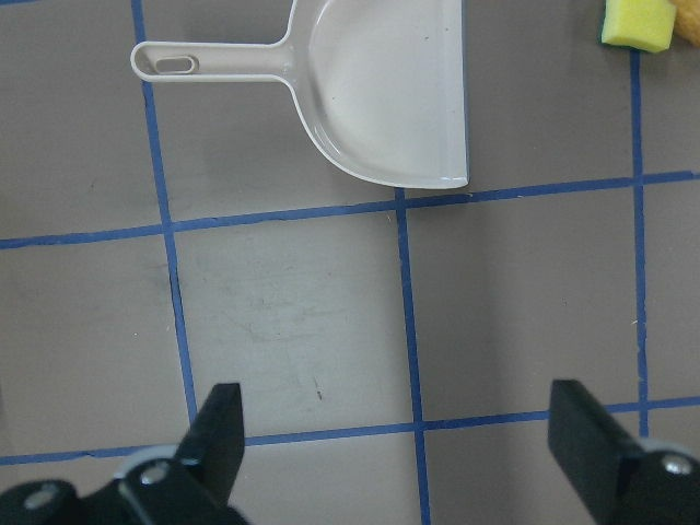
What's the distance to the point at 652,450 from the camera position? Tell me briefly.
104 millimetres, roughly.

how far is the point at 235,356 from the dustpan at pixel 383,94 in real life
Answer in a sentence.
It's about 304 millimetres.

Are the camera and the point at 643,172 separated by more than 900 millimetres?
no

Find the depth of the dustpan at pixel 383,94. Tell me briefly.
497 millimetres from the camera.

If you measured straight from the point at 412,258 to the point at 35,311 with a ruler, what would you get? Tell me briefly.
Around 394 millimetres, point to point.

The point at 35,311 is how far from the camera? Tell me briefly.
Estimated at 529 millimetres.

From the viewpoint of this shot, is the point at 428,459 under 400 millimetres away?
no

